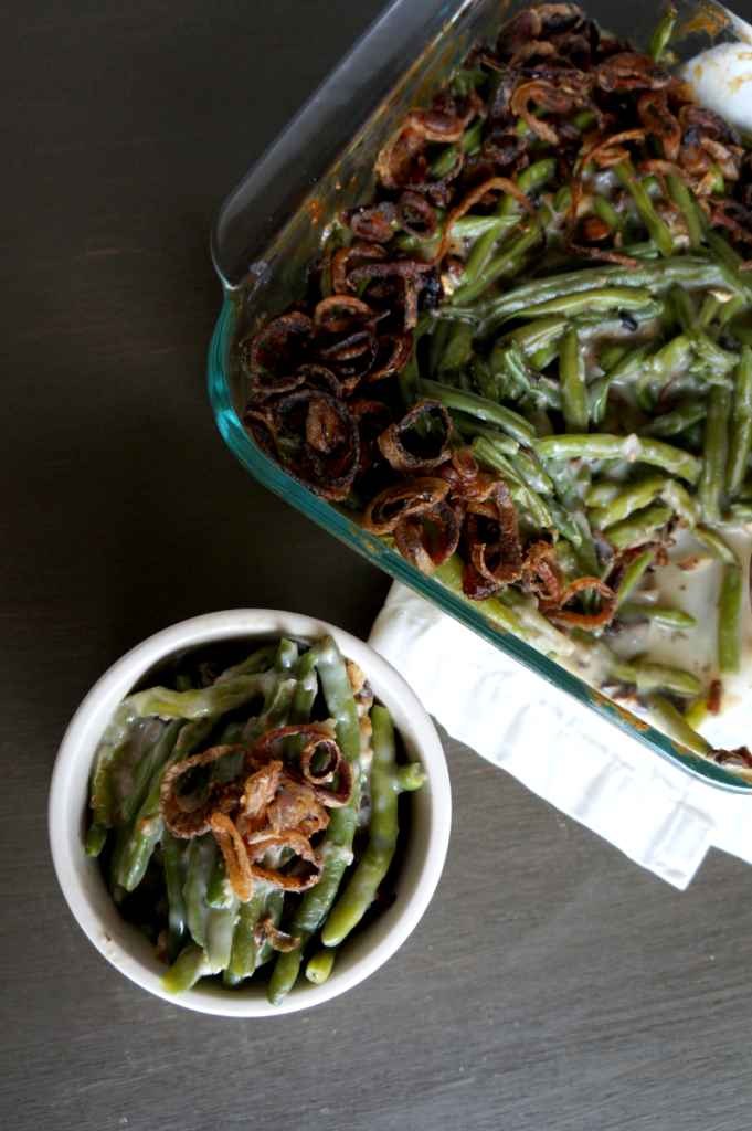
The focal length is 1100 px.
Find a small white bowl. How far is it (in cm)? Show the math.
Location: (91, 877)
Opposite edges: (50, 809), (447, 826)
Span in the image = √((447 − 50)² + (826 − 809)²) = 397 px
Actual span ≈ 10.1 cm
Distance = focal length × actual span ÷ span in the image = 1100 × 10.1 ÷ 397 = 28.0 cm
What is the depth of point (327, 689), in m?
0.282
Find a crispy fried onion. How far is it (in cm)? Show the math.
Location: (496, 553)
Opposite edges: (482, 600), (508, 487)
Span in the image = √((508 − 482)² + (600 − 487)²) = 116 px
Actual span ≈ 3.0 cm
Distance = focal length × actual span ÷ span in the image = 1100 × 3.0 ÷ 116 = 28.4 cm
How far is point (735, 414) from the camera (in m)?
0.327
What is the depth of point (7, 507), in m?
0.336
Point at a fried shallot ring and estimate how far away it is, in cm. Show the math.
Location: (212, 802)
Opposite edges: (170, 831), (240, 746)
Span in the image = √((240 − 170)² + (831 − 746)²) = 110 px
Actual span ≈ 2.7 cm
Distance = focal length × actual span ÷ span in the image = 1100 × 2.7 ÷ 110 = 27.0 cm
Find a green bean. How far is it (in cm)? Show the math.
Location: (337, 820)
Opposite edges: (276, 1003), (330, 637)
Span in the image = √((330 − 276)² + (1003 − 637)²) = 370 px
Actual span ≈ 9.4 cm
Distance = focal length × actual span ÷ span in the image = 1100 × 9.4 ÷ 370 = 27.9 cm
